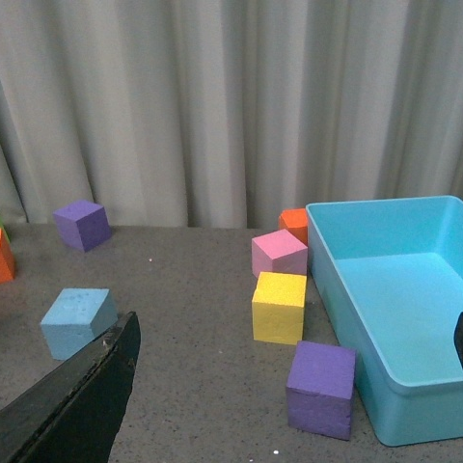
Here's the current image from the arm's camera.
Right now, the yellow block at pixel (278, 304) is 332 millimeters from the gripper tips.
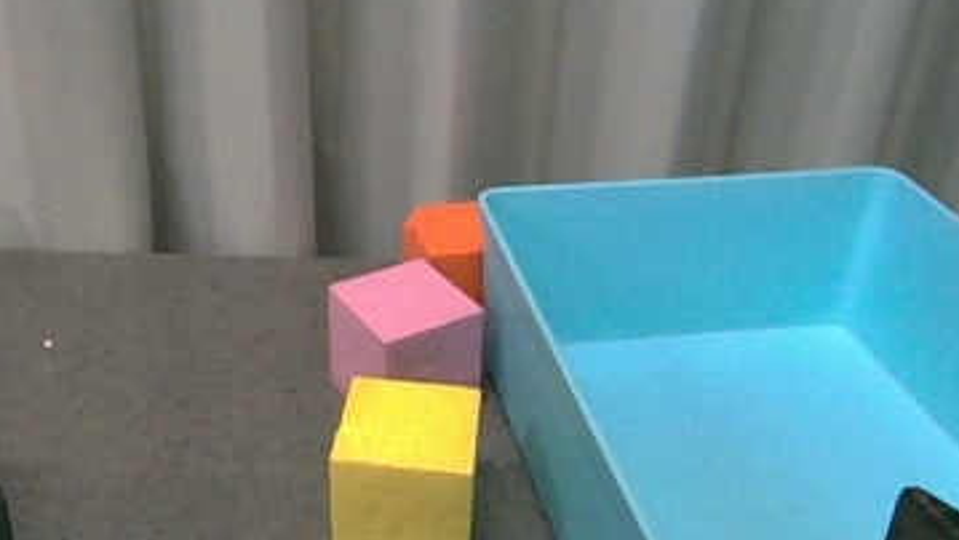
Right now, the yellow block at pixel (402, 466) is 331 millimeters from the gripper tips.
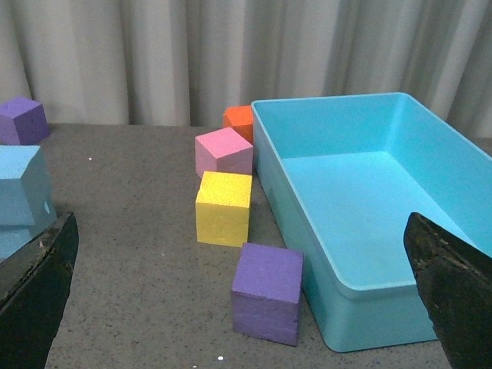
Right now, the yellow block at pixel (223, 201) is 333 millimeters from the gripper tips.
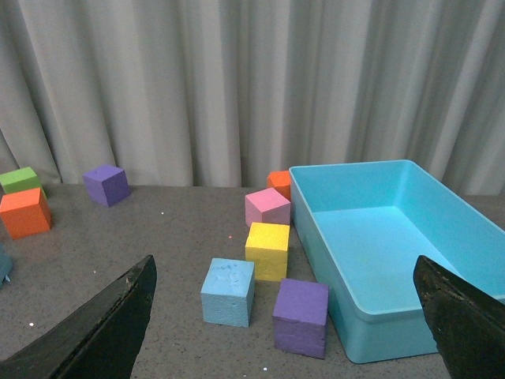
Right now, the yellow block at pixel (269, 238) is 352 millimeters from the gripper tips.
